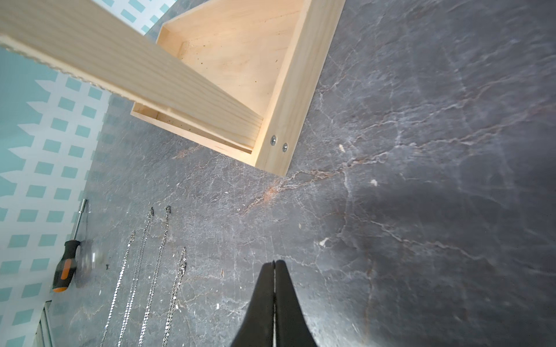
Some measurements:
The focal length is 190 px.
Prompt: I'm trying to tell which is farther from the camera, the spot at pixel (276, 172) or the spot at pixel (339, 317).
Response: For the spot at pixel (276, 172) versus the spot at pixel (339, 317), the deeper object is the spot at pixel (276, 172).

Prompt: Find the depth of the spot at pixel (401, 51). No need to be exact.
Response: Looking through the camera, the spot at pixel (401, 51) is about 13 cm away.

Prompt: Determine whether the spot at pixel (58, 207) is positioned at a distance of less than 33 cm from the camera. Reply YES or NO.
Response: NO.

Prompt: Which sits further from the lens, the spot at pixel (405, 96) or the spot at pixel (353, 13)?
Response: Of the spot at pixel (353, 13) and the spot at pixel (405, 96), the one with the larger depth is the spot at pixel (353, 13).

